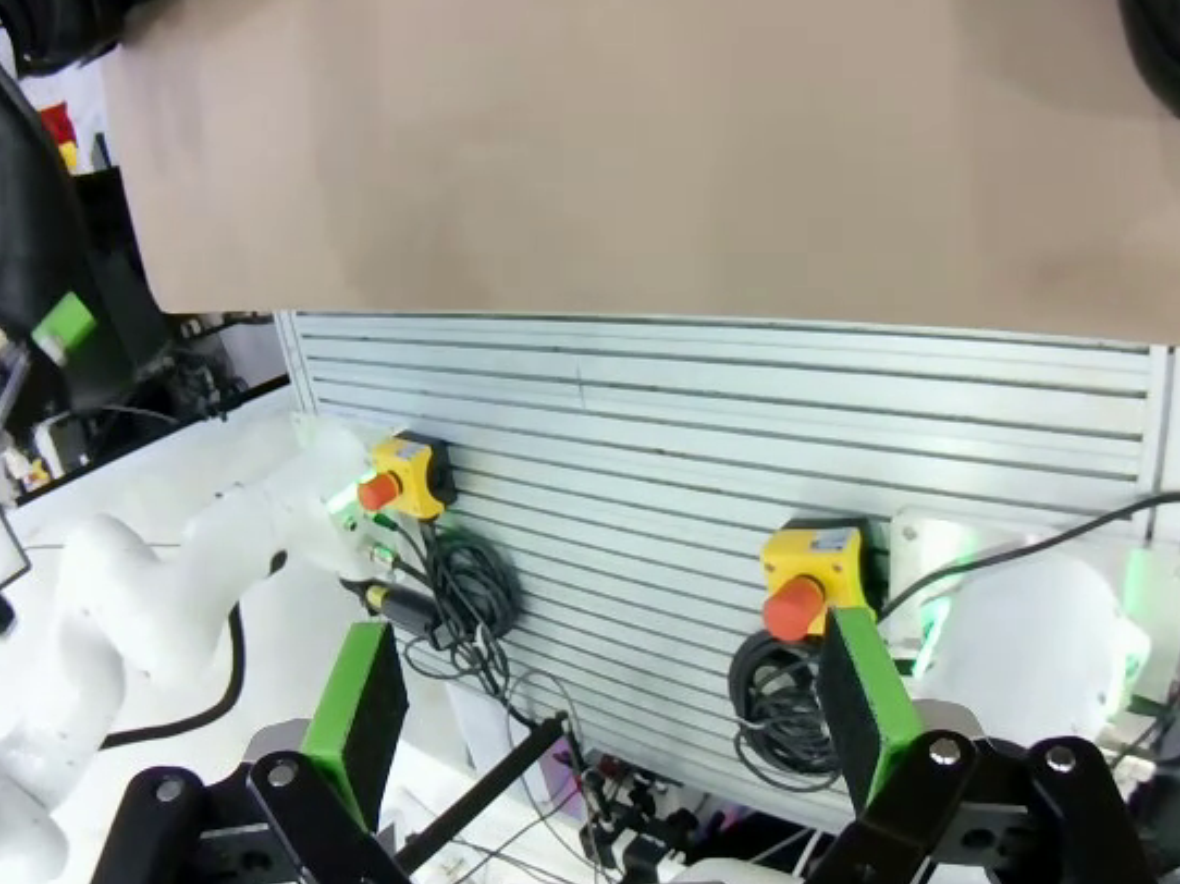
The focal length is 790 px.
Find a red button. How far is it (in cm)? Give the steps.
Pixel: (795, 608)
Edges: (772, 632), (818, 585)
Span in the image = √((818 − 772)² + (632 − 585)²) = 66 px
Physical span ≈ 4.8 cm
Depth = focal length × physical span ÷ span in the image = 790 × 4.8 ÷ 66 = 57.5 cm
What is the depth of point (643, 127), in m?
0.43
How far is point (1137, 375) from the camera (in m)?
0.43
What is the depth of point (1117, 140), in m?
0.28
